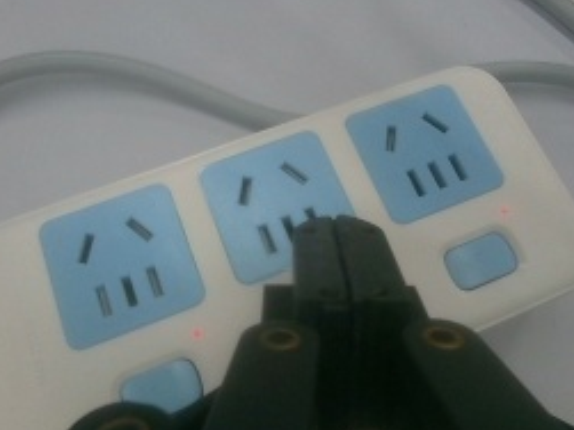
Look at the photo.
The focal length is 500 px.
Q1. I want to know how far pixel 30,168 is from the camera. (in cm) A rough figure will do. Just the number.
A1. 16

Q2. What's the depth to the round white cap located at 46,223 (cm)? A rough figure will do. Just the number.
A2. no round white cap in view

Q3. Say the depth of pixel 385,14. (in cm) A rough figure will do. Just the number.
A3. 19

Q4. Is the separation between the small blue button located at 481,261 and the camera under 29 centimetres?
A4. yes

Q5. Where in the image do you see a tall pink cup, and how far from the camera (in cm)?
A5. not in frame

